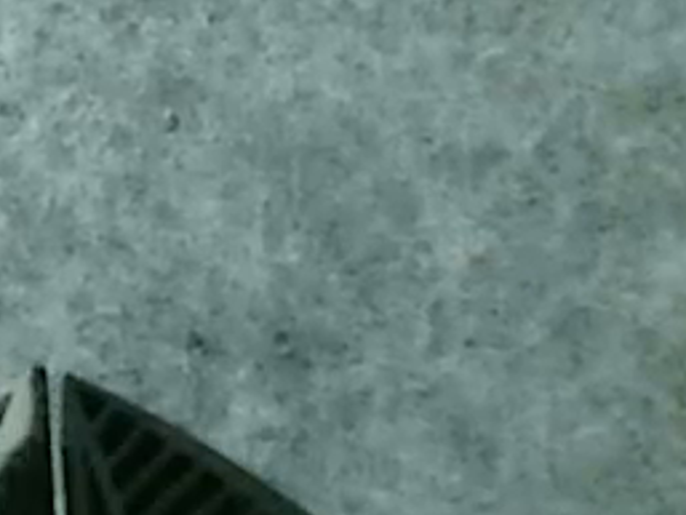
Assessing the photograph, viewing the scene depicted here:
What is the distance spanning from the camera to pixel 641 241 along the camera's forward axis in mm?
156

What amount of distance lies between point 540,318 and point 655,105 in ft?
0.097

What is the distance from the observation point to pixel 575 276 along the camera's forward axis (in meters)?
0.155

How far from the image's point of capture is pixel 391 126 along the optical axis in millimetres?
150

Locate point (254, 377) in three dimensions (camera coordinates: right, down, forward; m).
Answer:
(-0.011, 0.015, 0.149)

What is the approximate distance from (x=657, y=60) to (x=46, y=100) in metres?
0.075

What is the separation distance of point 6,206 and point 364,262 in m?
0.045

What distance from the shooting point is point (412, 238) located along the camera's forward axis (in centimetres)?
15.1

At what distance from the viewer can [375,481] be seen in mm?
153

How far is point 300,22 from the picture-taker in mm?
147

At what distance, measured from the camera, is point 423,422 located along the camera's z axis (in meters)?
0.153

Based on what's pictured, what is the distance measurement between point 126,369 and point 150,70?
0.121 ft

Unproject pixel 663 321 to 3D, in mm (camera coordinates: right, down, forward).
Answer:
(39, 8, 157)

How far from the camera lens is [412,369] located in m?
0.153

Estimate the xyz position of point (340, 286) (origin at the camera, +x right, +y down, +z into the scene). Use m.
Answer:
(0.000, 0.004, 0.150)

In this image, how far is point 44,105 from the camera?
143mm

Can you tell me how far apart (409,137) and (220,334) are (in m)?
0.034

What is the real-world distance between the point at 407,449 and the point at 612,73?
5.3 cm
